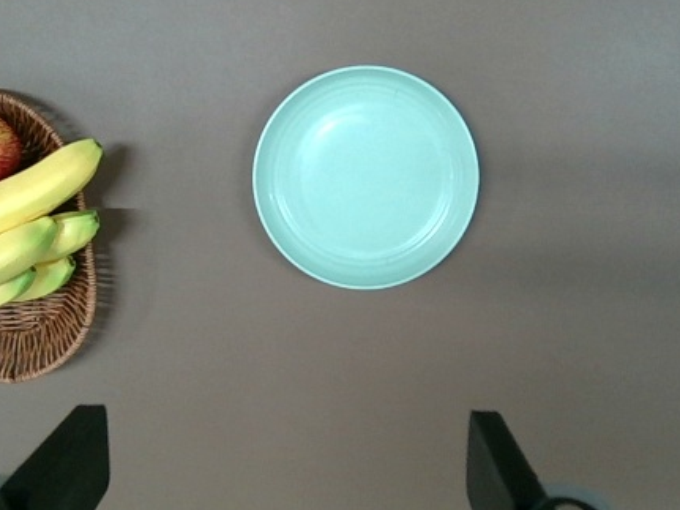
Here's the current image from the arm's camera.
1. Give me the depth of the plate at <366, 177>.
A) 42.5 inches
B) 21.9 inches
B)
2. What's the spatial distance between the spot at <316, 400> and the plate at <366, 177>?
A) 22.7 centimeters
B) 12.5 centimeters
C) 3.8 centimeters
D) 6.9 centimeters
A)
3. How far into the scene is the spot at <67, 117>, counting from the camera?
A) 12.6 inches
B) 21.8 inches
B)
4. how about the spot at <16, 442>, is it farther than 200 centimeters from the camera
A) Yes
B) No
B)
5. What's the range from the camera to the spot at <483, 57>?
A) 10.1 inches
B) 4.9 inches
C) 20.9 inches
C)
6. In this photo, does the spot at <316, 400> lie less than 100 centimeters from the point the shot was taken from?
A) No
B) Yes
B)
